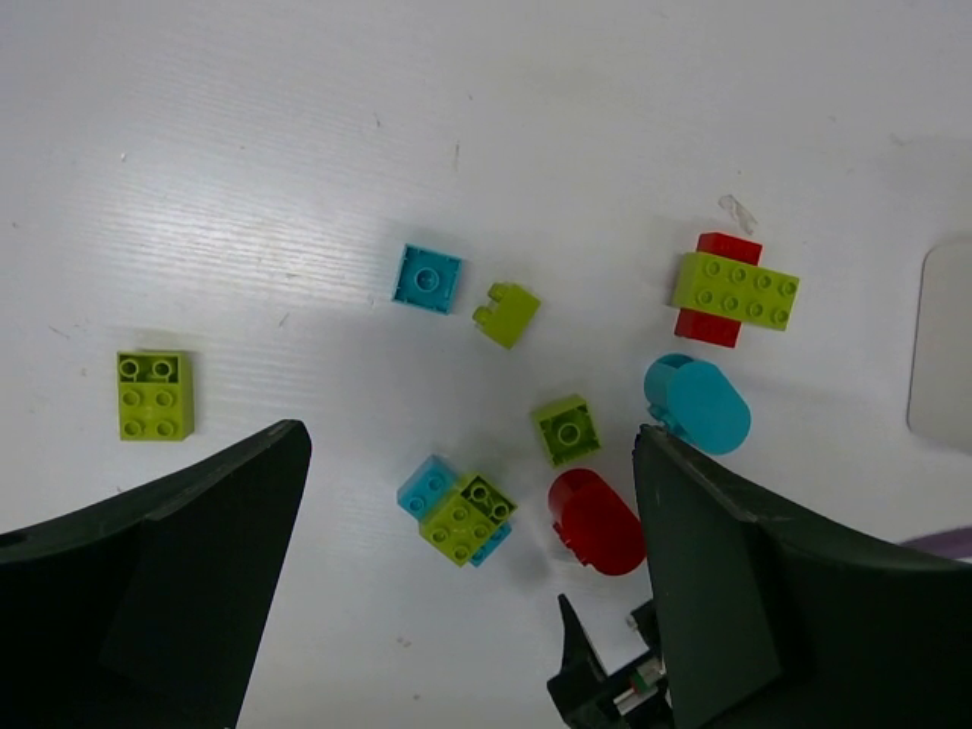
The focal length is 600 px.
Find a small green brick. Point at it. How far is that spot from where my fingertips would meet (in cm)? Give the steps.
Where the fingertips would meet: pixel (461, 437), depth ≈ 14.9 cm
Small green brick: pixel (740, 292), depth ≈ 33.0 cm
Ahead = object depth − fingertip depth = 33.0 − 14.9 = 18.1 cm
Right of the fingertips ≈ 14.7 cm
Down from the fingertips ≈ -6.0 cm
Straight-line distance = √(ahead² + right² + down²) = √(18.1² + 14.7² + (-6.0)²) = 24.1 cm
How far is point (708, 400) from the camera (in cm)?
34.5
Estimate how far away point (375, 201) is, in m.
0.330
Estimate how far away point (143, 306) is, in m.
0.320
